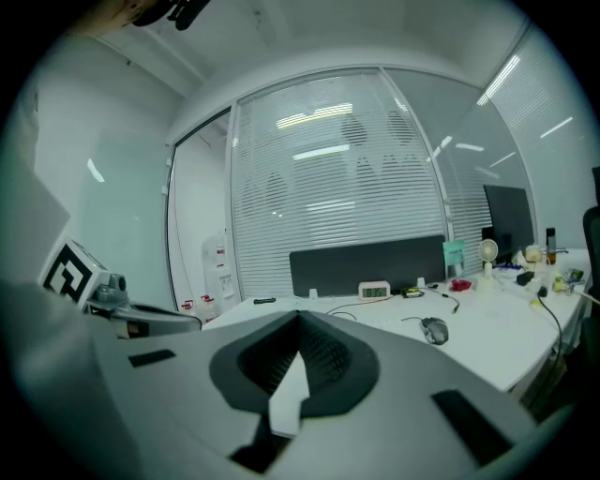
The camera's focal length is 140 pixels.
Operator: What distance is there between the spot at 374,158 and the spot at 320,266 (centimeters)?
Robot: Approximately 66.6 cm.
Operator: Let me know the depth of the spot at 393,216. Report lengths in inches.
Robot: Looks like 25.5 in.
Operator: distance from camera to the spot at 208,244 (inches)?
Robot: It's 70.2 in away.
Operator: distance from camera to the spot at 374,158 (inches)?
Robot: About 26.6 in from the camera.
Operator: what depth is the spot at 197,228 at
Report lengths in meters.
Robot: Around 1.738 m.
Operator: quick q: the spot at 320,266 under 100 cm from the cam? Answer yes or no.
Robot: yes
